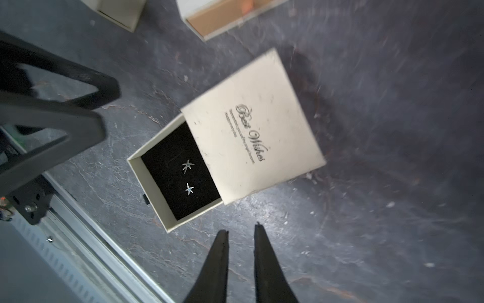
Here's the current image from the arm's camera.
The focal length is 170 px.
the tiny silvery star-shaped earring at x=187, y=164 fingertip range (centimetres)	8.6
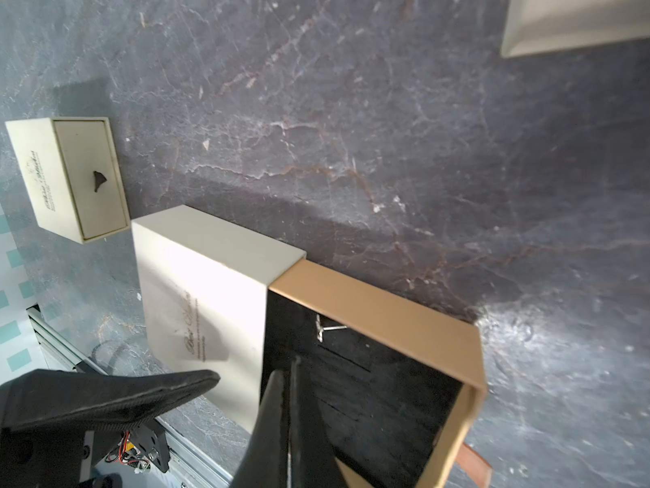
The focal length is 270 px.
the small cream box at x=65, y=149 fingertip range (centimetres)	19.3
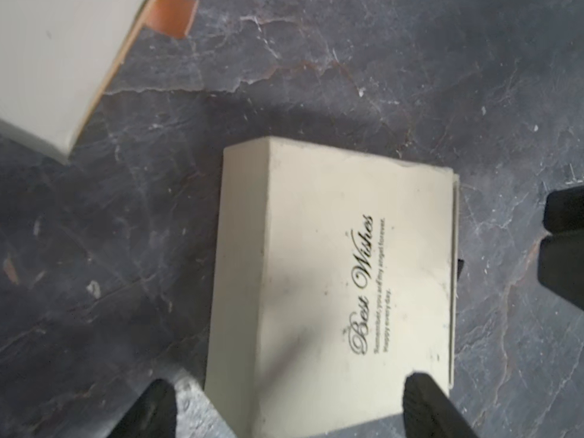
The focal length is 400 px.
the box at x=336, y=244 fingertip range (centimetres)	4.3
